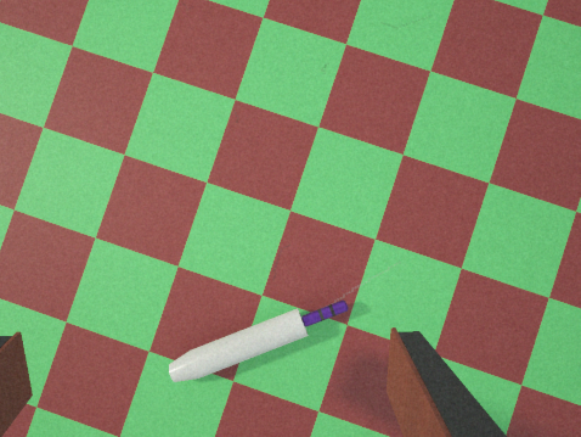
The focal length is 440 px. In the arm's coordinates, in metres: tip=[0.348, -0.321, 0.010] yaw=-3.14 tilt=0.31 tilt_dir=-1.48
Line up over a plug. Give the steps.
Plug: pixel (249, 342)
Going straight down, the gripper lands at: (235, 308)
Gap right in the picture ≈ 0.005 m
Gap up in the picture ≈ -0.008 m
Picture right, in the arm's axes = (cos(yaw), sin(yaw)) = (cos(-3.14), sin(-3.14)) = (-1.000, -0.002)
Picture up, in the arm's axes = (-sin(yaw), cos(yaw)) = (0.002, -1.000)
Move = gap right × picture right + gap up × picture up = 0.005 × (-1.000, -0.002) + (-0.008) × (0.002, -1.000) = (-0.005, 0.008) m
New position = tip + move = (0.348, -0.321) + (-0.005, 0.008) = (0.343, -0.313) m
Distance to move = √((-0.005)² + 0.008²) = 0.009 m
Lined up before moving (within 0.02 m)? 0.009 < 0.02, so yes
